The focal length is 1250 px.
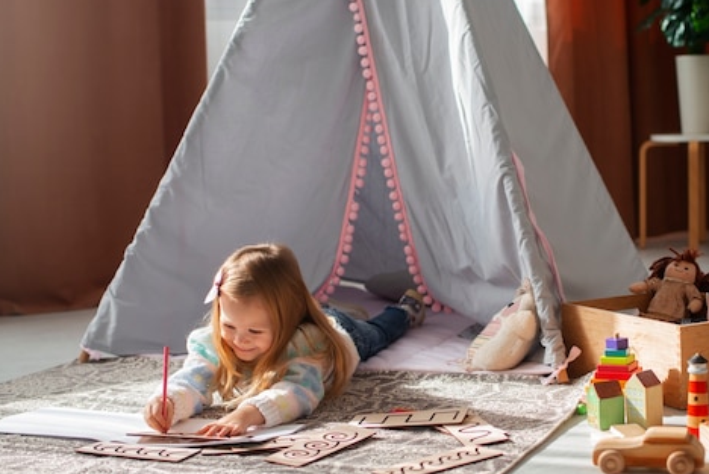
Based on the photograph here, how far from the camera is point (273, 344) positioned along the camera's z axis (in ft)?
7.83

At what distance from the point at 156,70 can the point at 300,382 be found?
6.11 ft

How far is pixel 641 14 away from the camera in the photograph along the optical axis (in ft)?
16.9

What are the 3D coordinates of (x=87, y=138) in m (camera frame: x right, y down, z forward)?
(-0.83, -0.31, 3.91)

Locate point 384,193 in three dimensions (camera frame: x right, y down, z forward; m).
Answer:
(0.08, -0.12, 3.53)

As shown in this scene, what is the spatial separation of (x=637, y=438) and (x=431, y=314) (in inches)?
53.7

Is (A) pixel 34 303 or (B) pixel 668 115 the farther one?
(B) pixel 668 115

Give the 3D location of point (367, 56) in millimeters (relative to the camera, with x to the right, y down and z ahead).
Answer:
(33, -456, 3149)

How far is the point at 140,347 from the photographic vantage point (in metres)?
3.00

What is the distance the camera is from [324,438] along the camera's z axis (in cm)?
218

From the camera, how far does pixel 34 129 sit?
3830 mm

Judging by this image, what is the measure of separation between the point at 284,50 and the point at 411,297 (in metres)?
0.70

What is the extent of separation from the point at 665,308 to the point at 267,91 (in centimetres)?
113

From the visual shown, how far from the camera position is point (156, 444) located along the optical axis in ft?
7.15

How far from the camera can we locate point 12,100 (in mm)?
3796

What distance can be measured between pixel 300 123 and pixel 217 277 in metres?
0.91

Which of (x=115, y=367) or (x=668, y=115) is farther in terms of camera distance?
(x=668, y=115)

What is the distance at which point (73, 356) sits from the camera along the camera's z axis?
3135 millimetres

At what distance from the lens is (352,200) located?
132 inches

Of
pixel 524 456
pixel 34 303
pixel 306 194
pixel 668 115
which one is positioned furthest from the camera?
pixel 668 115

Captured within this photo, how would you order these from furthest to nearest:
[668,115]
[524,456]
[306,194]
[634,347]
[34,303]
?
[668,115]
[34,303]
[306,194]
[634,347]
[524,456]

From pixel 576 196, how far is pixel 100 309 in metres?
1.20

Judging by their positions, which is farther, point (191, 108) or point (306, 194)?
point (191, 108)
